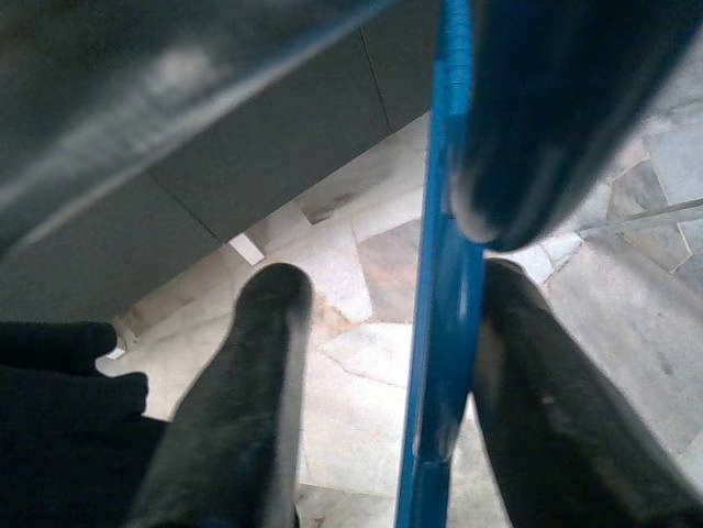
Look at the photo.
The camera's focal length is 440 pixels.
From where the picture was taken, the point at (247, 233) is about 103.8 centimeters away.
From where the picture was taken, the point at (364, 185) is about 102.4 centimeters away.
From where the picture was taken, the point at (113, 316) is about 81.0 centimeters away.
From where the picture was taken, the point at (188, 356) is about 96.5 centimeters away.
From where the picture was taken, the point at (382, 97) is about 71.5 centimeters away.
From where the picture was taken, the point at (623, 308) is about 74.9 centimeters away.
